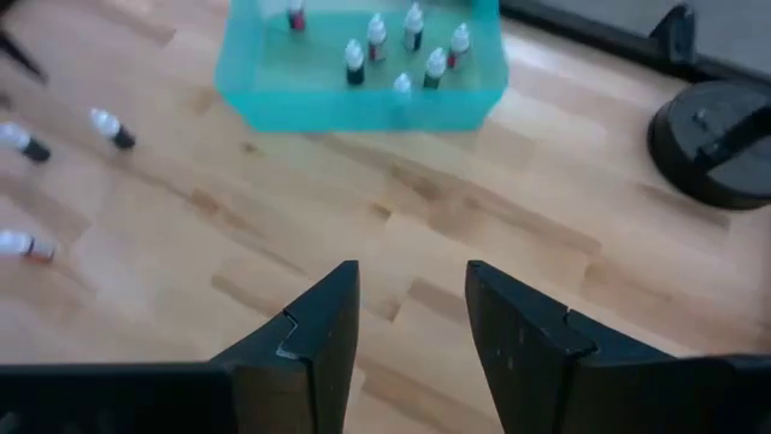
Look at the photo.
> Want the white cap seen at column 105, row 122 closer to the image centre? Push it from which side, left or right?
left
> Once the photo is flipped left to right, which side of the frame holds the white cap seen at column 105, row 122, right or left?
right
